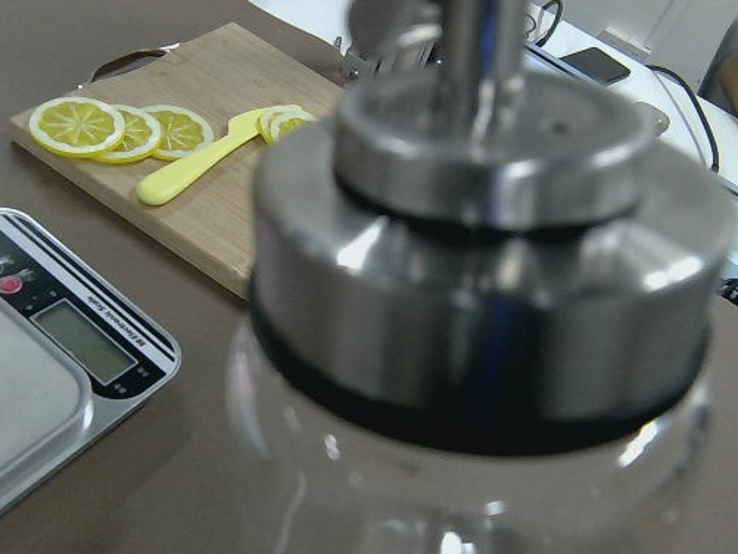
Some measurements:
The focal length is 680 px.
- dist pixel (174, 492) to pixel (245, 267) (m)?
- 0.140 m
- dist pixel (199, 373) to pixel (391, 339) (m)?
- 0.121 m
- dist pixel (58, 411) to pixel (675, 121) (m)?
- 0.979 m
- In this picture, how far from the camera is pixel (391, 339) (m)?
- 0.311 m
